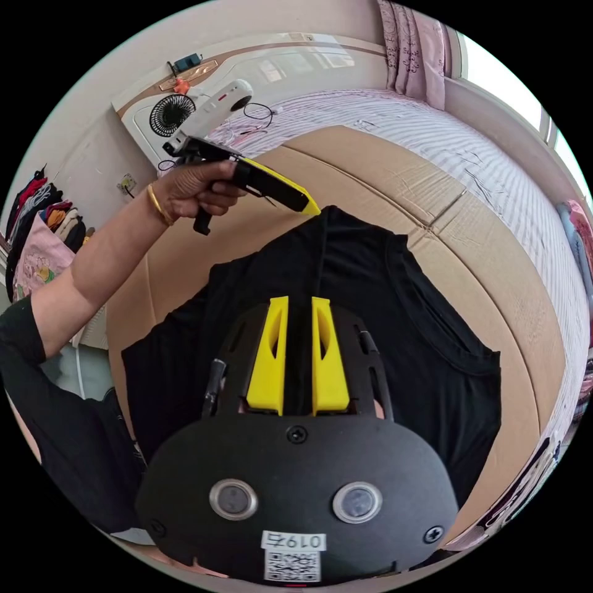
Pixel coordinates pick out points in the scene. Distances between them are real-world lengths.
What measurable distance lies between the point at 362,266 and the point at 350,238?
64 millimetres

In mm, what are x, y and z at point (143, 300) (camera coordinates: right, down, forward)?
(-436, 3, 373)

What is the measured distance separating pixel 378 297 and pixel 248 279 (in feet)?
0.768

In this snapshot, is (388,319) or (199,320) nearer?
(388,319)

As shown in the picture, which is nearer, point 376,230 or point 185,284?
point 376,230

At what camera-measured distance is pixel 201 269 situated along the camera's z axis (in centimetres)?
36.2

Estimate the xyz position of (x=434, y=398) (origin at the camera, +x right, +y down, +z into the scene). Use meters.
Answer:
(0.219, 0.159, 0.197)

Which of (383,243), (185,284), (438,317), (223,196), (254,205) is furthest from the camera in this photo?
(254,205)

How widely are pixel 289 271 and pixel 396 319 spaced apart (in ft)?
0.665

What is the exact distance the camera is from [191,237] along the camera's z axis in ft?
1.357

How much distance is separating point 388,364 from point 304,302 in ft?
0.540

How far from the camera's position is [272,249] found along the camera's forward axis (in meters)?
0.327

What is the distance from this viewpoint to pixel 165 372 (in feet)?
0.914

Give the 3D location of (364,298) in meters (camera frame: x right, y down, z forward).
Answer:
(0.110, -0.001, 0.272)

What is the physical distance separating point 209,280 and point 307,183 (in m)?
0.355

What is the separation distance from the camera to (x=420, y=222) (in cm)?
31.5

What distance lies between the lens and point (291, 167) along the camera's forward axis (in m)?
0.459

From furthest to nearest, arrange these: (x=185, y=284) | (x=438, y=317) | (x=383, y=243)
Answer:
1. (x=185, y=284)
2. (x=383, y=243)
3. (x=438, y=317)

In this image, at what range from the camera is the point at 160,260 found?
411 mm

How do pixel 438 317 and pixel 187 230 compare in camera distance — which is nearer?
pixel 438 317

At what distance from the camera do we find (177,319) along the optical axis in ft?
0.996

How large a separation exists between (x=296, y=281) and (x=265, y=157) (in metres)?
0.566

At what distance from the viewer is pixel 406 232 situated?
0.313m
